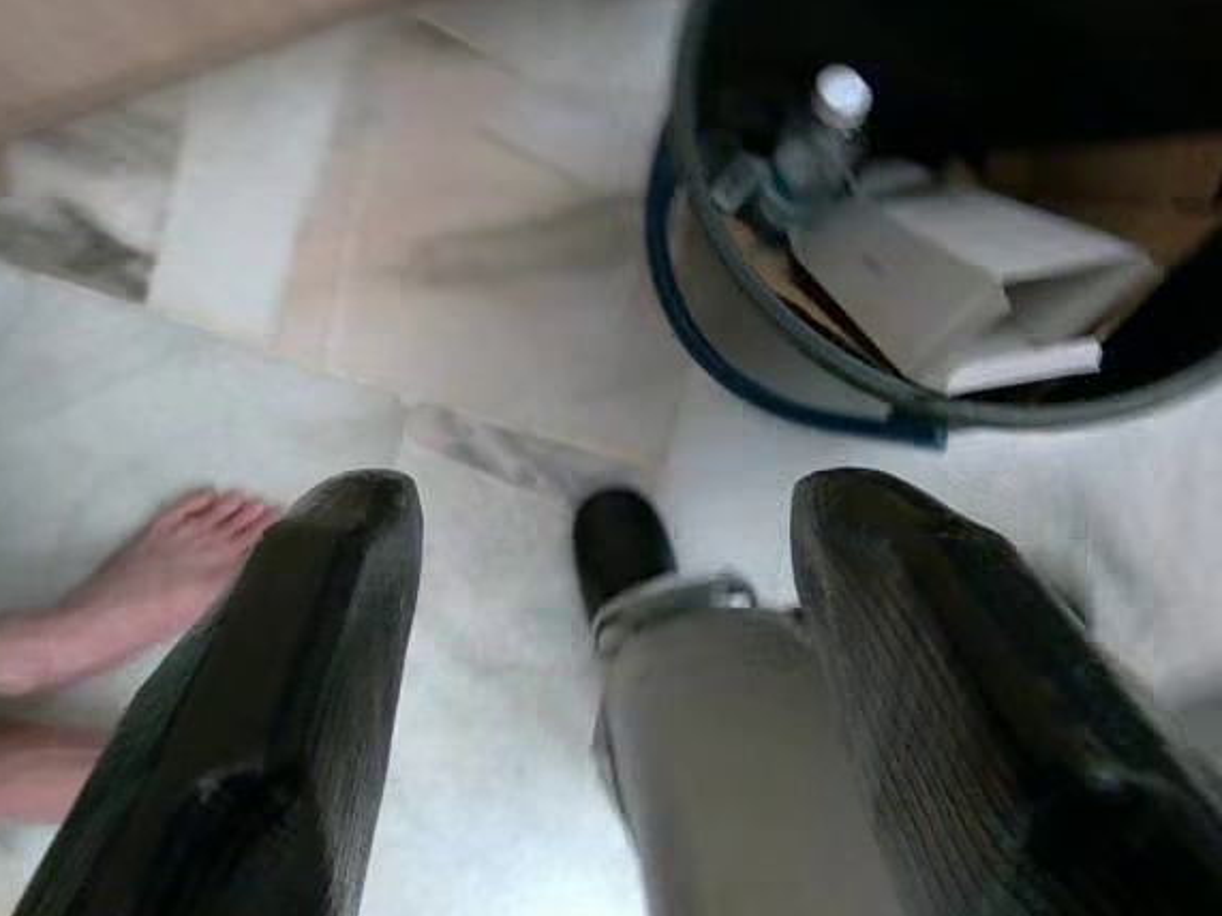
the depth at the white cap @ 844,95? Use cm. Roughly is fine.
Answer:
About 52 centimeters
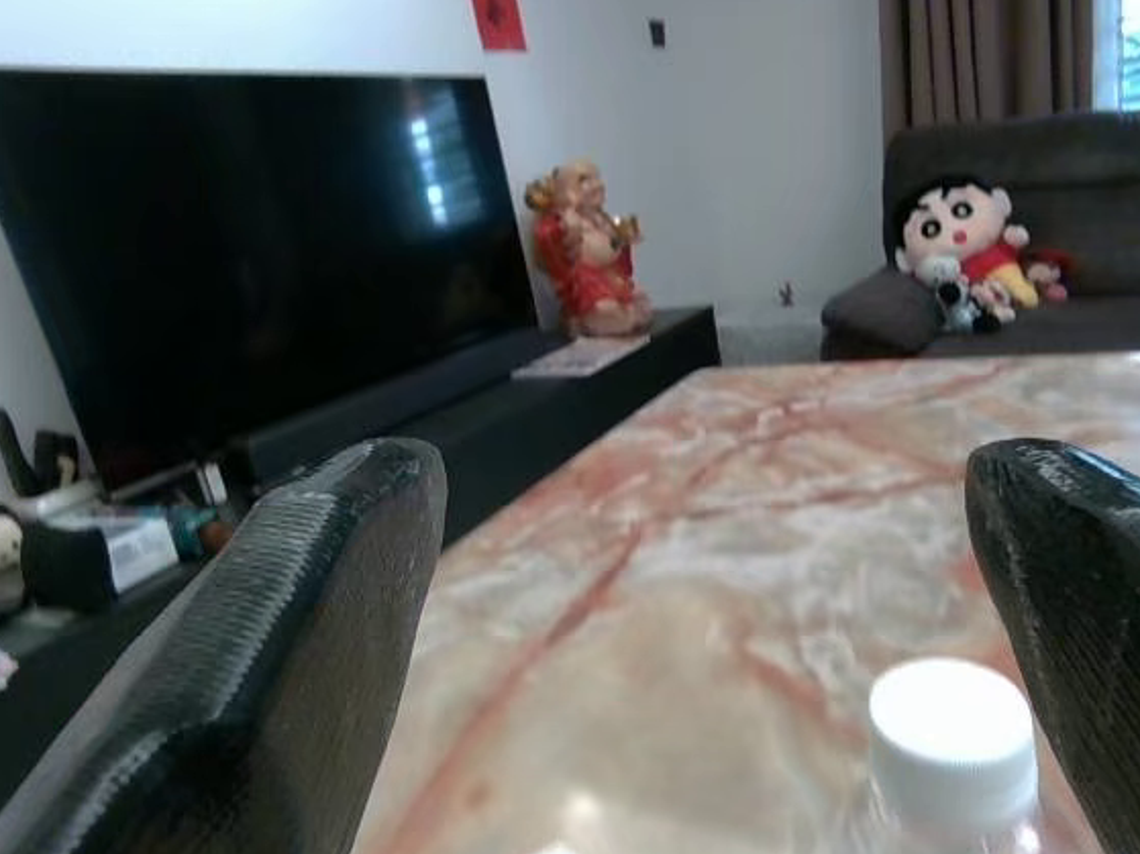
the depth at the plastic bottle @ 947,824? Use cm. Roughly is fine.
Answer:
About 15 centimeters
